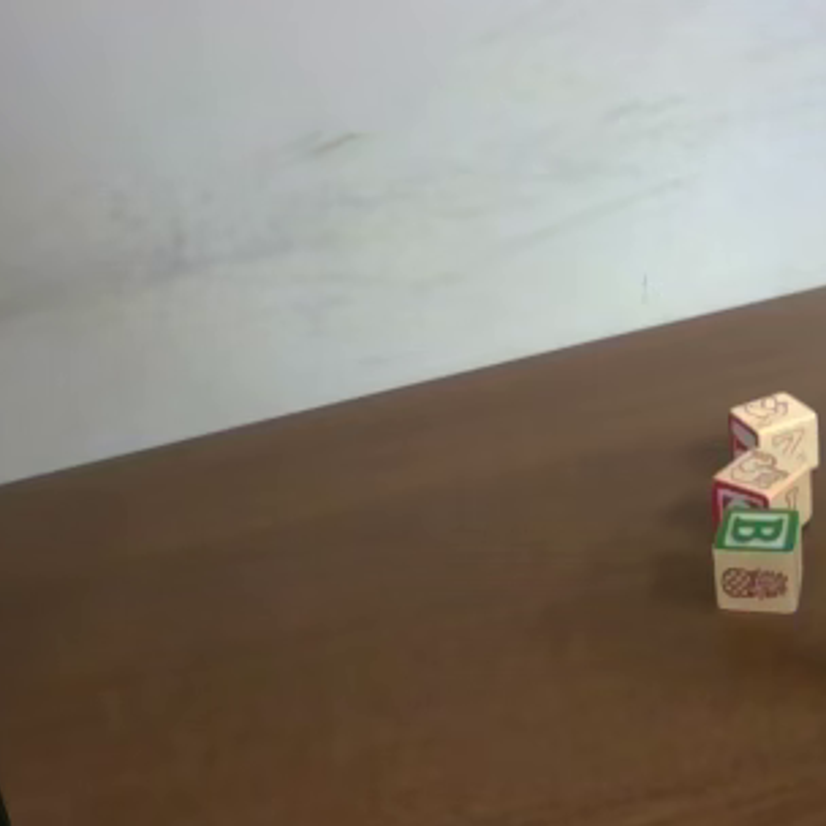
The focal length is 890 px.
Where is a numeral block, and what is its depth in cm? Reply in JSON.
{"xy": [775, 425], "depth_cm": 41.5}
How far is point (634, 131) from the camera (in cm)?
55.3
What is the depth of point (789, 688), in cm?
32.0
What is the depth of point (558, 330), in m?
0.62
